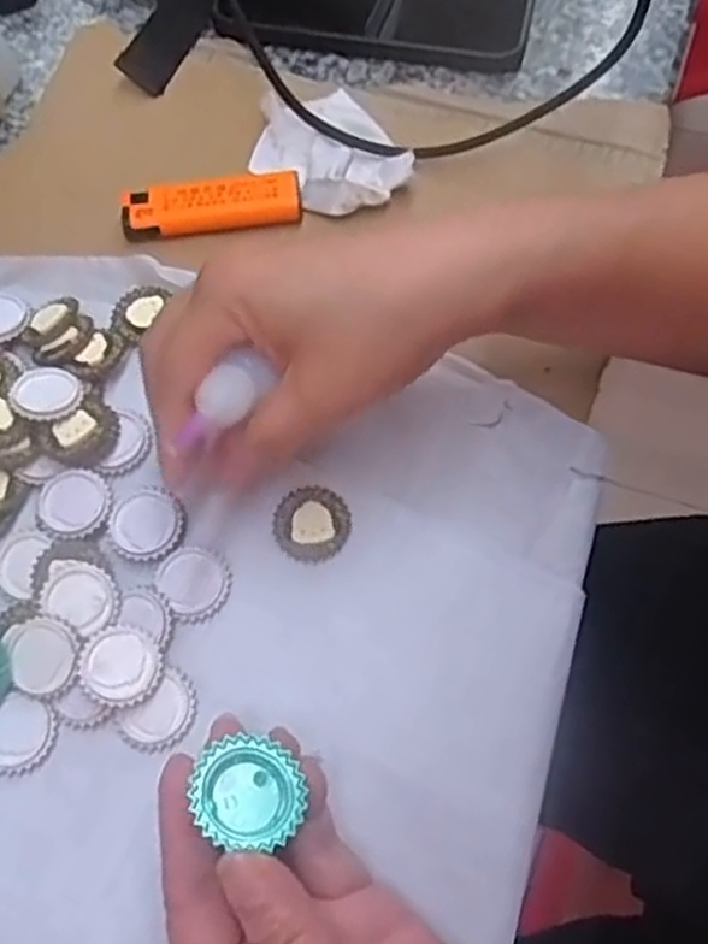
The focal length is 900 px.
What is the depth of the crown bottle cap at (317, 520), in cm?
34.1
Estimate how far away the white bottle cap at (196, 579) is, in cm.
33.5
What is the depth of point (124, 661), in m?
0.314
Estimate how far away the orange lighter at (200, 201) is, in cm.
41.4
